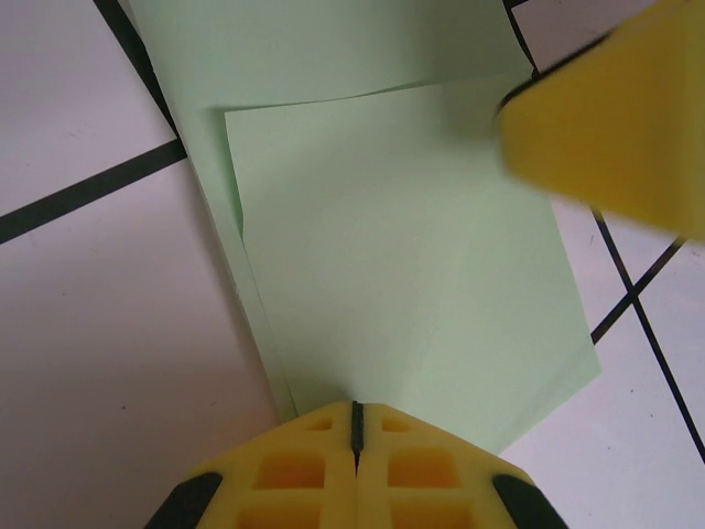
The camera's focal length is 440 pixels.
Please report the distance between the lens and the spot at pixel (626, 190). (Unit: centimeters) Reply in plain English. The distance between the lens and the spot at pixel (626, 190) is 6.8 cm.
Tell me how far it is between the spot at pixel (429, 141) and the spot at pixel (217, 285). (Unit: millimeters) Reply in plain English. Going straight from the spot at pixel (429, 141) to the spot at pixel (217, 285) covers 63 mm.
